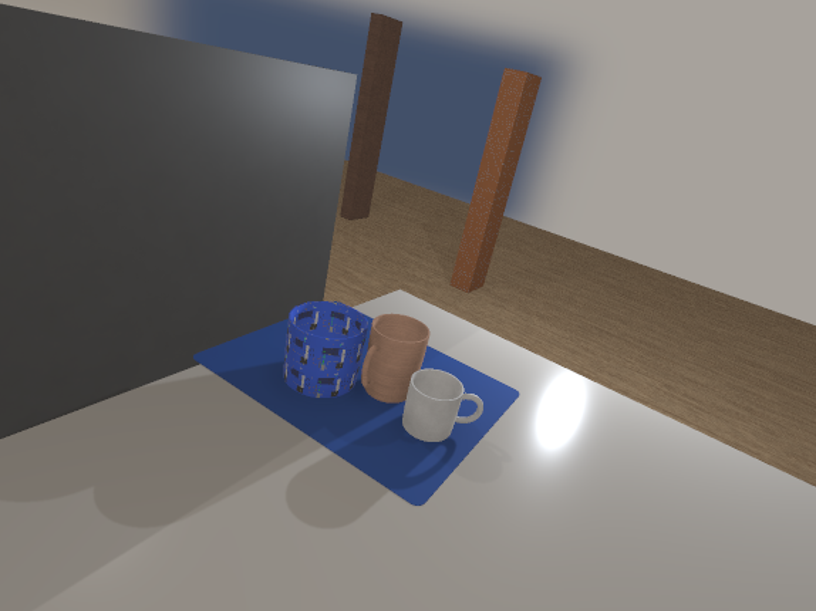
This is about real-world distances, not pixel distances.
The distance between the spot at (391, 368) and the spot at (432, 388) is 8 cm.
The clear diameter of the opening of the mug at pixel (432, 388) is 8 cm.
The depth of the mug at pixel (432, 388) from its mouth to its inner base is 8 cm.
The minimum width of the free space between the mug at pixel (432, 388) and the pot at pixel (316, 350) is 10 cm.
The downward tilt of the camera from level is 25°.
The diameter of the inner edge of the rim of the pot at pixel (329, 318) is 13 cm.
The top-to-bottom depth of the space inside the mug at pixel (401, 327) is 12 cm.
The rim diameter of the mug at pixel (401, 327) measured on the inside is 9 cm.
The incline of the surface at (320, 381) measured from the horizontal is 88°.
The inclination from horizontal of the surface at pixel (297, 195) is 90°.
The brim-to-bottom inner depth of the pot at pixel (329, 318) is 11 cm.
